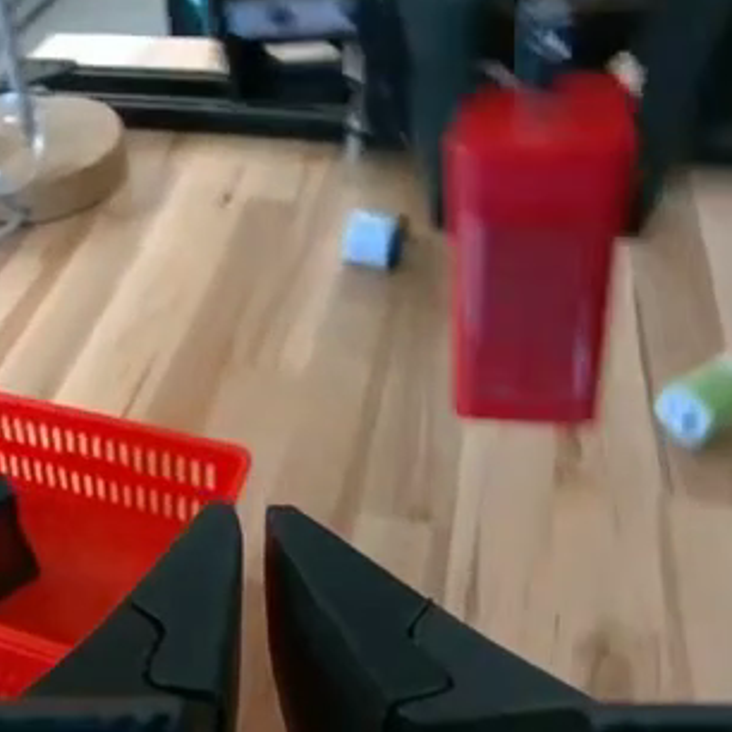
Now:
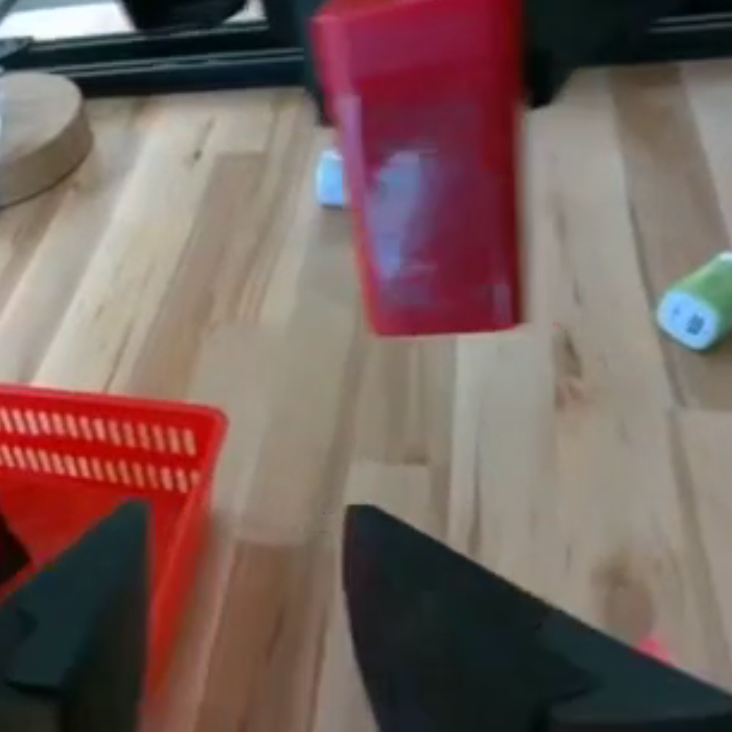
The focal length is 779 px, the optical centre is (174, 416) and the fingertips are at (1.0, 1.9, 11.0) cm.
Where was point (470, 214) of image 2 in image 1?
[567, 323]
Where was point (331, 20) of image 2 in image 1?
[465, 151]
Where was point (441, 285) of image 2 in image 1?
[525, 384]
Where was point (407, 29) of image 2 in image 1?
[536, 173]
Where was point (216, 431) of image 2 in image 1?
[240, 470]
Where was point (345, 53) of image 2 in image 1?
[477, 184]
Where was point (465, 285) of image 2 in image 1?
[549, 386]
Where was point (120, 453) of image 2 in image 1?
[140, 479]
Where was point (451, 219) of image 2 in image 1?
[550, 325]
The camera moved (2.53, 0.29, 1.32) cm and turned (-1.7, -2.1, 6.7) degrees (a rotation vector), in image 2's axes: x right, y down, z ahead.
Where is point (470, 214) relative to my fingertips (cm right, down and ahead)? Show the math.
Same point in image 1: (567, 323)
Lens distortion: small
Corrected for the turn = (567, 323) rotated by (1.7, 2.1, -6.7) degrees = (590, 249)
Shift in x = 590 - 470 = 120 px
Pixels from centre = 590 - 174 = 416 px
Depth = (focal length * move right - pixels from centre * move ahead) / shift = (779 * 2.53 - 416 * 1.32) / 120 = (1970.87 - 549.12) / 120 = 1421.75 / 120 = 11.8 cm
Right of the camera = (x - centre x) * depth / focal length = (470 - 174) * 11.8 / 779 = 4.5 cm
Down from the camera = (y - centre y) * depth / focal length = (214 - 416) * 11.8 / 779 = -3.1 cm
Offset = (right, down, depth) - fingertips = (4.5, -3.1, 11.8) - (1.0, 1.9, 11.0) = (3.5, -5.0, 0.8) cm
Is that point where the fingertips would close? no
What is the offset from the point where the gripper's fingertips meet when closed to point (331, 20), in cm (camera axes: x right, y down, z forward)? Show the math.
Same point in image 1: (465, 151)
Lens distortion: small
Corrected for the turn = (465, 151) rotated by (1.7, 2.1, -6.7) degrees = (466, 86)
Shift in x = 466 - 331 = 135 px
Pixels from centre = 466 - 174 = 292 px
Depth = (focal length * move right - pixels from centre * move ahead) / shift = (779 * 2.53 - 292 * 1.32) / 135 = (1970.87 - 385.44) / 135 = 1585.43 / 135 = 11.7 cm
Right of the camera = (x - centre x) * depth / focal length = (331 - 174) * 11.7 / 779 = 2.4 cm
Down from the camera = (y - centre y) * depth / focal length = (20 - 416) * 11.7 / 779 = -5.9 cm
Offset = (right, down, depth) - fingertips = (2.4, -5.9, 11.7) - (1.0, 1.9, 11.0) = (1.4, -7.8, 0.7) cm
Is that point where the fingertips would close? no
